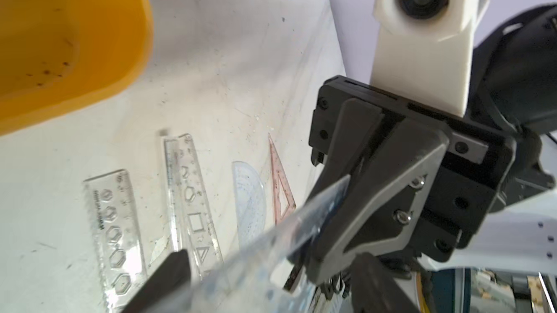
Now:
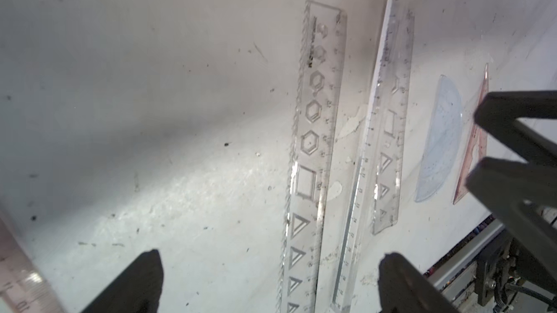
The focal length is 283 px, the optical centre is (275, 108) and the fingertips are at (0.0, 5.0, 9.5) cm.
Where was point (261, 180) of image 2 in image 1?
out of view
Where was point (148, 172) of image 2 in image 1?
out of view
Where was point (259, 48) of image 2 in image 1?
[43, 243]
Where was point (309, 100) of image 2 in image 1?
[111, 252]
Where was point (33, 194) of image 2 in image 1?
out of view
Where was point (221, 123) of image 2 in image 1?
out of view
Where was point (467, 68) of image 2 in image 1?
[253, 145]
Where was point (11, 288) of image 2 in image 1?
out of view
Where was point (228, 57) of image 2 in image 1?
[11, 268]
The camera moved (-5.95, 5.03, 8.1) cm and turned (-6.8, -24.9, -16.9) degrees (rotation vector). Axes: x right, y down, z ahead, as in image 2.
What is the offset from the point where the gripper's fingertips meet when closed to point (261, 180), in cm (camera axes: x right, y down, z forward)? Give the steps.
Match in image 1: out of view, so can't triangulate
Depth by eye ≈ 15.6 cm
Right of the camera ≈ -0.8 cm
Down from the camera ≈ 3.7 cm
Offset = (right, down, depth) - fingertips = (-0.8, 3.7, 15.6) - (0.0, 5.0, 9.5) = (-0.8, -1.3, 6.1) cm
Would closing now pinch that exact spot? no
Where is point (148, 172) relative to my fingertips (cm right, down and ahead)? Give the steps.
Match in image 1: out of view, so can't triangulate
Depth by eye ≈ 12.4 cm
Right of the camera ≈ -5.5 cm
Down from the camera ≈ 2.6 cm
Offset = (right, down, depth) - fingertips = (-5.5, 2.6, 12.4) - (0.0, 5.0, 9.5) = (-5.5, -2.4, 2.9) cm
Would closing now pinch that exact spot? no
